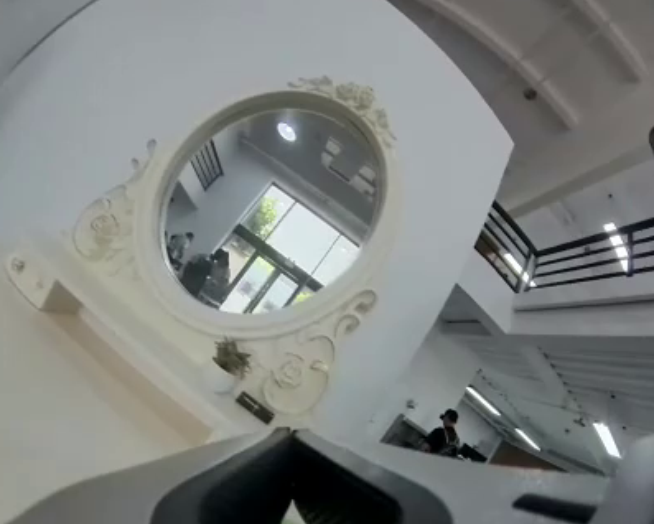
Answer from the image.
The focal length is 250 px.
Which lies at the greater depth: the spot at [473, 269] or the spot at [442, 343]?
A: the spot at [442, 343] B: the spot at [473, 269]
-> A
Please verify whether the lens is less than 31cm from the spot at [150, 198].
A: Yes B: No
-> B
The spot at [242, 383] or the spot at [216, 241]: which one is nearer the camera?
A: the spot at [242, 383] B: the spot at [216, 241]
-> A
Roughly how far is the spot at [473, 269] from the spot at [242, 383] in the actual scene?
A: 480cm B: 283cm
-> B
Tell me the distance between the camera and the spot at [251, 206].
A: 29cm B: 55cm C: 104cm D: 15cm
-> B
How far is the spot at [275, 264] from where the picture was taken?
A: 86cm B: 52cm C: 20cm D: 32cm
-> B
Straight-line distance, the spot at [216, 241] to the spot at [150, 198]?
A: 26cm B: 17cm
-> B
